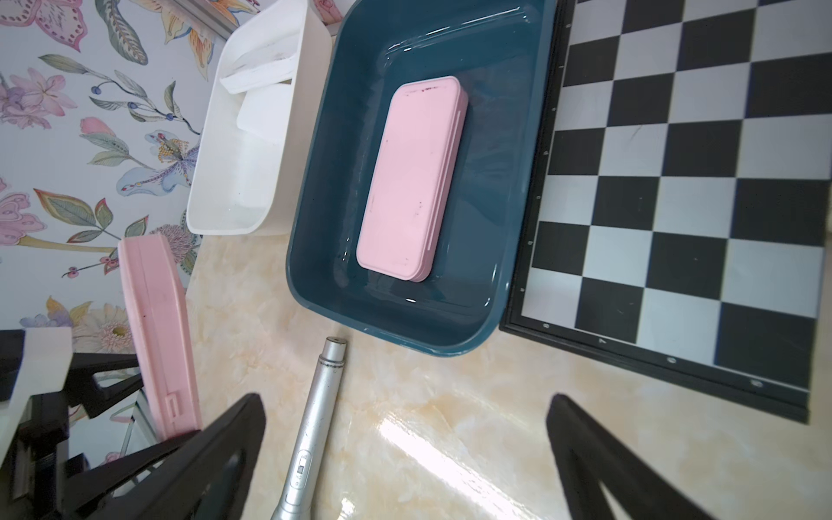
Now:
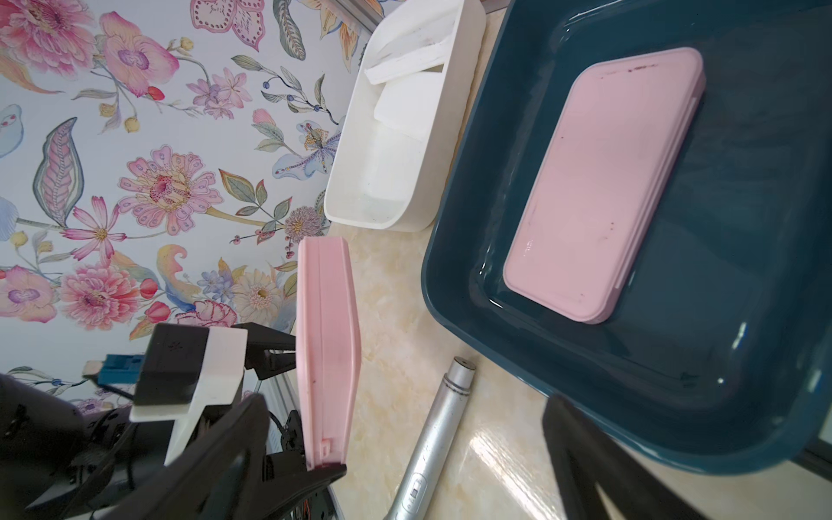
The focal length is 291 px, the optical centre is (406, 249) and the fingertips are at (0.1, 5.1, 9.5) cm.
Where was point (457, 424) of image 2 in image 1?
[335, 395]
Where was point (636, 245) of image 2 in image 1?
[437, 216]
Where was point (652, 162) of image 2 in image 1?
[438, 156]
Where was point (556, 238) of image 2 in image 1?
[387, 220]
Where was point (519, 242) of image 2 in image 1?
[364, 227]
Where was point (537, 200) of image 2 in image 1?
[374, 192]
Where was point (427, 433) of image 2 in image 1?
[308, 410]
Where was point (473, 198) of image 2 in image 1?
[327, 195]
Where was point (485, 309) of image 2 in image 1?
[347, 288]
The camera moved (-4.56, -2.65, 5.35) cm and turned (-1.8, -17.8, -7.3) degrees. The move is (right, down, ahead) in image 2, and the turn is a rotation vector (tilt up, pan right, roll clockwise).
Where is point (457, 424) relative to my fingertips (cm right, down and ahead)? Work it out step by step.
Match in image 1: (335, 395)
Lens distortion: small
Without the rotation = (335, 395) rotated by (1.8, 17.8, 7.3) degrees = (410, 375)
Disparity in y = 375 - 424 = -49 px
Pixels from centre = 375 - 249 = 126 px
Depth = (focal length * move down - pixels from centre * move ahead) / disparity = (291 * (-2.65) - 126 * 5.35) / (-49) = (-771.15 - 674.1) / (-49) = -1445.25 / (-49) = 29.5 cm
Right of the camera ≈ 5.2 cm
Down from the camera ≈ 16.6 cm
From the fingertips = (right, down, depth) - fingertips = (5.2, 16.6, 29.5) - (0.1, 5.1, 9.5) = (5.1, 11.5, 20.0) cm
Between the fingers? no
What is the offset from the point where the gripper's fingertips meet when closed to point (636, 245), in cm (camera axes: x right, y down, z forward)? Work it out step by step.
Match in image 1: (437, 216)
Lens distortion: small
Without the rotation = (437, 216) rotated by (1.8, 17.8, 7.3) degrees = (540, 214)
Disparity in x = 540 - 636 = -96 px
Pixels from centre = 540 - 406 = 134 px
Depth = (focal length * move right - pixels from centre * move ahead) / disparity = (291 * (-4.56) - 134 * 5.35) / (-96) = (-1326.96 - 716.9) / (-96) = -2043.86 / (-96) = 21.3 cm
Right of the camera = (x - centre x) * depth / focal length = (636 - 406) * 21.3 / 291 = 16.8 cm
Down from the camera = (y - centre y) * depth / focal length = (245 - 249) * 21.3 / 291 = -0.3 cm
From the fingertips = (right, down, depth) - fingertips = (16.8, -0.3, 21.3) - (0.1, 5.1, 9.5) = (16.7, -5.4, 11.8) cm
Between the fingers? no
